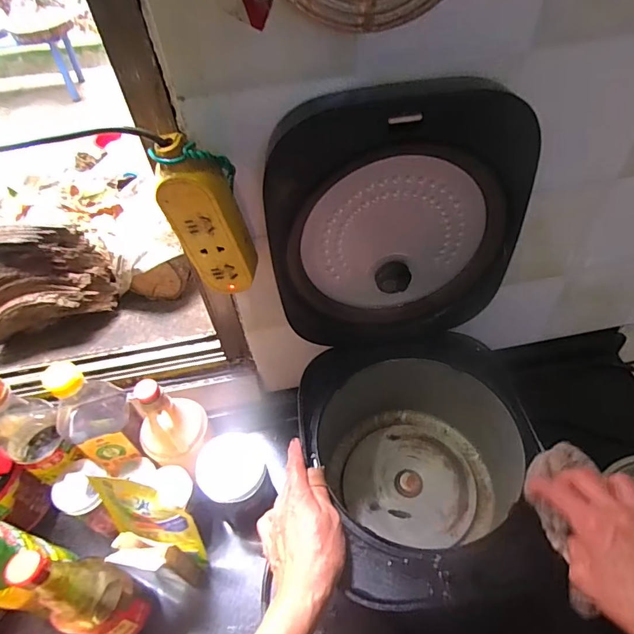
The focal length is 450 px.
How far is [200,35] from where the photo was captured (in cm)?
33.7

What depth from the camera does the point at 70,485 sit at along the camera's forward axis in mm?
554

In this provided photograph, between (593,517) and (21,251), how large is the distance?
0.74 metres

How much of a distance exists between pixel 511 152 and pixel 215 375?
0.47 m

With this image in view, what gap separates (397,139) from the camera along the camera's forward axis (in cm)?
38.5

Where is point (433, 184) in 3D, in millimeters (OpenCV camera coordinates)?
(112, -127, 435)

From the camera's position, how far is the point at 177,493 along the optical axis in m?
0.54

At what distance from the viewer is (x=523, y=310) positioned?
2.147ft

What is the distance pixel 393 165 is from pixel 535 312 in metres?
0.37

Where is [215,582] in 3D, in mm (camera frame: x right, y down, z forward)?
(-130, 340, 574)

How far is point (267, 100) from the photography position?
0.38 meters

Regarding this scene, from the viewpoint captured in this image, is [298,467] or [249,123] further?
[298,467]

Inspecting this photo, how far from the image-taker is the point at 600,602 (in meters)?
0.33

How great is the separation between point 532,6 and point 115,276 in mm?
648

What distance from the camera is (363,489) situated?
1.922 feet

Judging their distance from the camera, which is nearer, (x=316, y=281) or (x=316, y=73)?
(x=316, y=73)

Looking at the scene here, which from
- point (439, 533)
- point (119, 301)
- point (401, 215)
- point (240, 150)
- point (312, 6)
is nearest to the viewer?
point (312, 6)

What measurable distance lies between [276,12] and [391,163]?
15.0 cm

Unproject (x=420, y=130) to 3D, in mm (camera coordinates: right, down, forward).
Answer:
(88, -158, 384)

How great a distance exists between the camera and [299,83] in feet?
1.21

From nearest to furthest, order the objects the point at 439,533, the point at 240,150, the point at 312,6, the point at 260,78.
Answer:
1. the point at 312,6
2. the point at 260,78
3. the point at 240,150
4. the point at 439,533

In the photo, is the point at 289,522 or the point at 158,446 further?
the point at 158,446

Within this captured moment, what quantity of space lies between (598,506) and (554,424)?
1.637 feet
